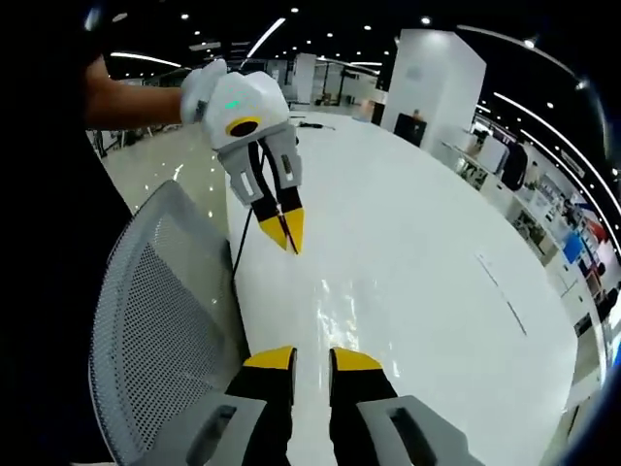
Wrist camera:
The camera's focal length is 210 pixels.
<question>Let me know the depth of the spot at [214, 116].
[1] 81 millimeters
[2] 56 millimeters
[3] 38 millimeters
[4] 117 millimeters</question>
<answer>[4]</answer>
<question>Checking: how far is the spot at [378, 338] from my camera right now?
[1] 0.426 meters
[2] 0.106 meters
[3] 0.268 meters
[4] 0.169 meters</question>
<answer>[3]</answer>
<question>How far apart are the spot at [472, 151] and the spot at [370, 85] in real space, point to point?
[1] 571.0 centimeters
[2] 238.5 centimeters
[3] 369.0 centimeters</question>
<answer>[3]</answer>
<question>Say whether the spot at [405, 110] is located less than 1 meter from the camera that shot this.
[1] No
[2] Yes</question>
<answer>[1]</answer>
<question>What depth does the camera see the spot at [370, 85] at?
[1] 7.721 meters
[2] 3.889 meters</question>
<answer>[2]</answer>
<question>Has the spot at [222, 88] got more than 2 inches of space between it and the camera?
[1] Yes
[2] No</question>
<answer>[1]</answer>
